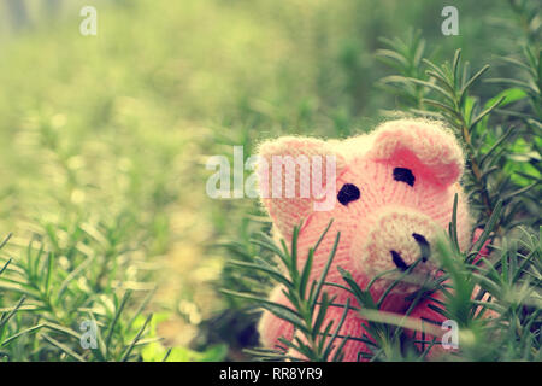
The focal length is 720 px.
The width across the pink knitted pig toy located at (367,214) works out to 11 centimeters.
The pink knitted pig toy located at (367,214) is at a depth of 32 centimeters.
